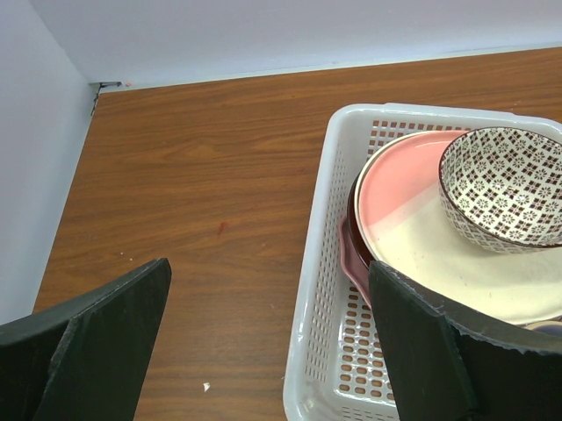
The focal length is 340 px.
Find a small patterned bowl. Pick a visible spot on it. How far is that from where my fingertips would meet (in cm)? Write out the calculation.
Where the fingertips would meet: at (267, 269), depth ~ 14.8 cm
Small patterned bowl: at (500, 173), depth ~ 30.7 cm
Forward = object depth - fingertip depth = 30.7 - 14.8 = 15.9 cm
Right of the fingertips ~ 20.2 cm
Down from the fingertips ~ -6.1 cm
Distance = sqrt(forward**2 + right**2 + down**2) = sqrt(15.9**2 + 20.2**2 + (-6.1)**2) = 26.4 cm
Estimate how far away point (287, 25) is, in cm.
55.7
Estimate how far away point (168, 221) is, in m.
0.46
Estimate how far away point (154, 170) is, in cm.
51.0
